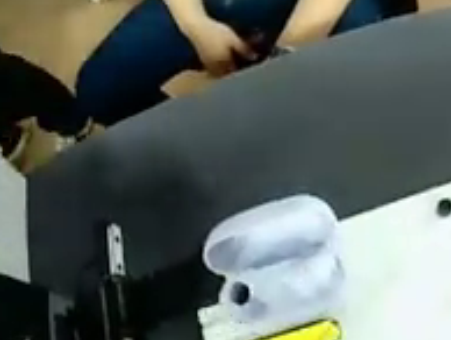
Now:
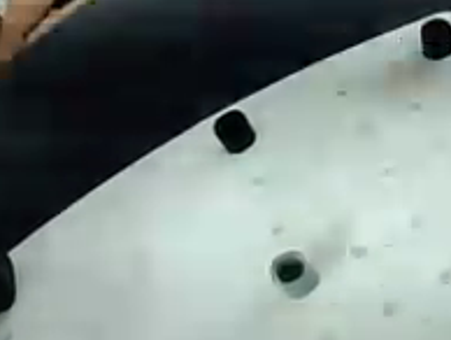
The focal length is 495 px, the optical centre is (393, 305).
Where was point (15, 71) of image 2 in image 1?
[239, 98]
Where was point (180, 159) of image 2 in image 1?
[415, 216]
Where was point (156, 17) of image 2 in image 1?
[368, 100]
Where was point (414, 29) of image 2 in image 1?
out of view
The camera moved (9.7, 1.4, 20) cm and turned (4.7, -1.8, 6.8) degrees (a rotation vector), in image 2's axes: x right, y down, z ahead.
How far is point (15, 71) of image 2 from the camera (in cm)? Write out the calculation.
Match in image 1: (239, 98)
Lens distortion: too large to triangulate
Depth by eye ≈ 21.8 cm
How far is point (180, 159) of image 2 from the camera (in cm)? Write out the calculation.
Match in image 1: (415, 216)
Lens distortion: too large to triangulate
Depth by eye ≈ 16.5 cm
